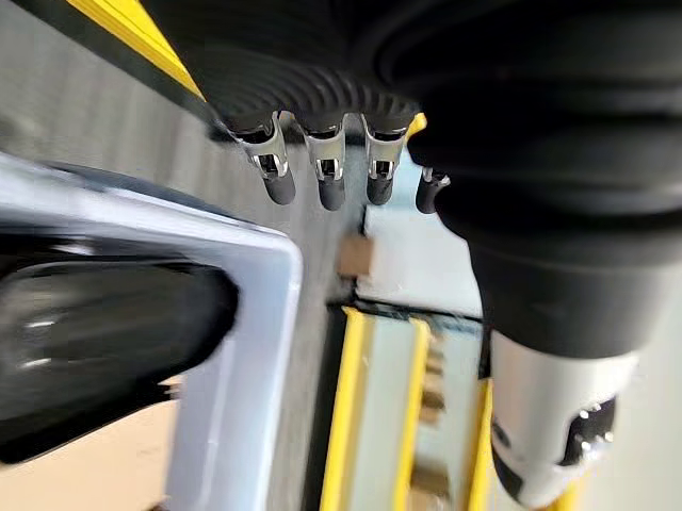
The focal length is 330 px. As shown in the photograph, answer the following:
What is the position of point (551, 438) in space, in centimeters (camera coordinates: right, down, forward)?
(4.4, 3.6, 7.3)

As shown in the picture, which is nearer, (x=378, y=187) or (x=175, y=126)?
(x=378, y=187)

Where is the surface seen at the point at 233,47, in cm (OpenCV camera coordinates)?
(-2.3, -4.6, 6.8)

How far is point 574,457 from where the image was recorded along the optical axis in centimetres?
7.3

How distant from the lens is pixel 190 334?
0.347 metres

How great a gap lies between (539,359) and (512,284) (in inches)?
0.67

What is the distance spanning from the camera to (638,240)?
0.049 meters

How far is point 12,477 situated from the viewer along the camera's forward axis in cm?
20.8

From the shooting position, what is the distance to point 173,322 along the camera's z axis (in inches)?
13.01

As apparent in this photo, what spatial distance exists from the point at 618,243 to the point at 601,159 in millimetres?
13

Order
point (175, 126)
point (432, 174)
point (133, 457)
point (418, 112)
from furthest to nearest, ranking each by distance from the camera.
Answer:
point (175, 126) → point (133, 457) → point (432, 174) → point (418, 112)

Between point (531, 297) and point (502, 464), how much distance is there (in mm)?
53

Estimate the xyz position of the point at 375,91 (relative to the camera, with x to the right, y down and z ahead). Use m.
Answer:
(0.006, -0.040, 0.073)

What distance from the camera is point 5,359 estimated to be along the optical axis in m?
0.214

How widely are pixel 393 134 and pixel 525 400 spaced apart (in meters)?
0.107

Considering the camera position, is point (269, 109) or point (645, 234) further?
point (269, 109)

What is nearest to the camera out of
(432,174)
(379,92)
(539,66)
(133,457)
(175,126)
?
(539,66)

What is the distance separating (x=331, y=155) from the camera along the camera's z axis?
15.6cm

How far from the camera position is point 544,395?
0.069 metres

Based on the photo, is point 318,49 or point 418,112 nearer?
point 318,49

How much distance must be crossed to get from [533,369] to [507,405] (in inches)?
0.55

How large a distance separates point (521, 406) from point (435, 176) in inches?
4.10

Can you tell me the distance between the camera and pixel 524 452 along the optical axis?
0.258 ft
